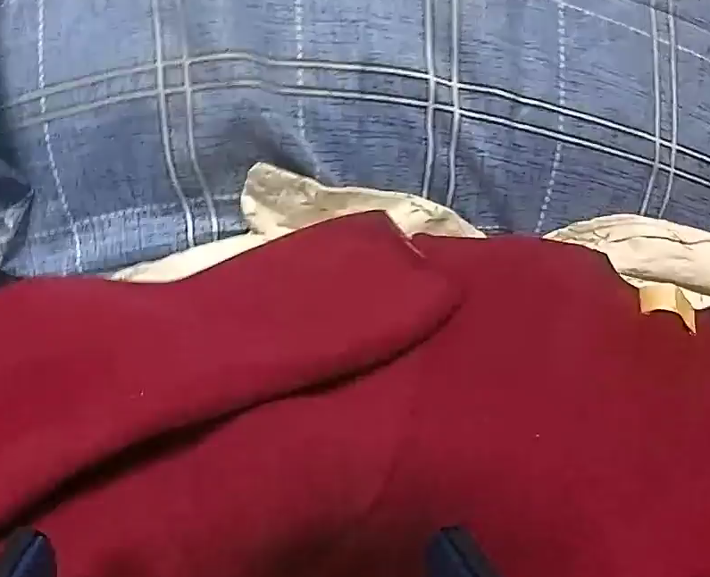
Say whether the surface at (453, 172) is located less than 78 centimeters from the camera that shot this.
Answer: Yep
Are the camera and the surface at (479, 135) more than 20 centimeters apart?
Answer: Yep
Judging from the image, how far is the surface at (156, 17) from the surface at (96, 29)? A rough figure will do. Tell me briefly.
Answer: Approximately 4 centimeters.
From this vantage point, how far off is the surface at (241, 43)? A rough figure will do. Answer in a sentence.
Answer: It's roughly 31 centimeters from the lens.
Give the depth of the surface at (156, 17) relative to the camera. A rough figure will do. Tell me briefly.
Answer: Maybe 30 centimeters.
